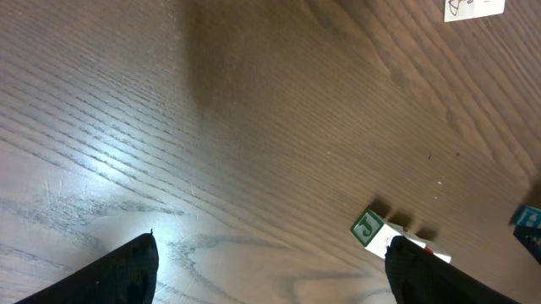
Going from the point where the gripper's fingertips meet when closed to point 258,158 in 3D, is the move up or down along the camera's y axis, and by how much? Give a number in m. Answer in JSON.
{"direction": "up", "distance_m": 0.029}

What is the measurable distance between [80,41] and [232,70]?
3.76 inches

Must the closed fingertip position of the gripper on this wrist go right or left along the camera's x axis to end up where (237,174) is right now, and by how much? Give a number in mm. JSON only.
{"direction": "left", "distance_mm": 27}

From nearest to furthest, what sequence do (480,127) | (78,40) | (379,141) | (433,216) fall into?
1. (78,40)
2. (379,141)
3. (480,127)
4. (433,216)

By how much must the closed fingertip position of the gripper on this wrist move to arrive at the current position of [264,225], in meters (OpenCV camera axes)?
(-0.007, 0.033, 0.154)

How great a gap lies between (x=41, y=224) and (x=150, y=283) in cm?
16.3

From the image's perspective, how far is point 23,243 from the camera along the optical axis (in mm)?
196

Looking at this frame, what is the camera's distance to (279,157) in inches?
9.14

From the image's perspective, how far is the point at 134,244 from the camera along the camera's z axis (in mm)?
82

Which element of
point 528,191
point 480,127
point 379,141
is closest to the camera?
point 379,141

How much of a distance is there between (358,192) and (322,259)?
0.264 feet

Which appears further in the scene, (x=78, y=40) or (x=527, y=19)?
(x=527, y=19)

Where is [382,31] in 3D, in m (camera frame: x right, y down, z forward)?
(0.090, -0.100, 0.224)

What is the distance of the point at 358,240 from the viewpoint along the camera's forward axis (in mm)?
274

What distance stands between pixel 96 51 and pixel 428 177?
31.4cm

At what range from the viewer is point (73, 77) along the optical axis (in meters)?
0.17

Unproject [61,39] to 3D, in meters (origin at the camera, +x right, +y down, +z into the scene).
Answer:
(-0.129, -0.069, 0.166)

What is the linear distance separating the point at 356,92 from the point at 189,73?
136mm

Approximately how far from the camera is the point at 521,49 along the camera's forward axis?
27.1cm

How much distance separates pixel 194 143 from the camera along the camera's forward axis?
0.21 metres

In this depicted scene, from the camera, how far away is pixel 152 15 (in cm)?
17.5

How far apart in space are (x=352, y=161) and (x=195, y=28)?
0.17 metres

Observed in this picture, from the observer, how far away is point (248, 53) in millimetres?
199

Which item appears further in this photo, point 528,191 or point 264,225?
point 528,191

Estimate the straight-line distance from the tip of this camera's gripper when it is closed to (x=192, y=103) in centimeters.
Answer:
13.8

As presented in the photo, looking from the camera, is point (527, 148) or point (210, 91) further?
point (527, 148)

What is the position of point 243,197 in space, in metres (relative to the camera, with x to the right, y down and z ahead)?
(-0.024, 0.038, 0.234)
